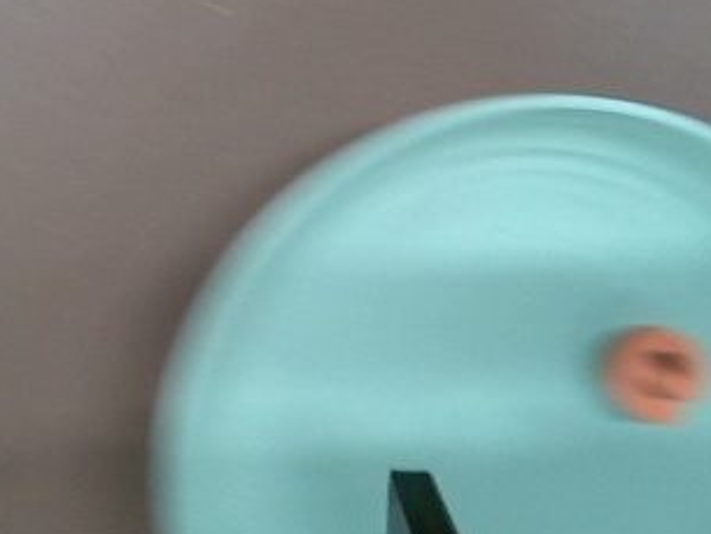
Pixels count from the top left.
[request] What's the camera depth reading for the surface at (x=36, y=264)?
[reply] Approximately 25.0 cm.
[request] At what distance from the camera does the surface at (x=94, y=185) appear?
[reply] 24.9 cm, roughly.
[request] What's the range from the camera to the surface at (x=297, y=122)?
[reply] It's 25.3 cm away.
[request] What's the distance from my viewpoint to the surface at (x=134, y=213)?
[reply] Roughly 25.1 cm.
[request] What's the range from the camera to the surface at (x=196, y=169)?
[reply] About 25.1 cm from the camera.
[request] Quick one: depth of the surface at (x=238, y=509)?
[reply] About 25.4 cm.
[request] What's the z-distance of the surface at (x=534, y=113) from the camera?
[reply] I'd say 23.6 cm.
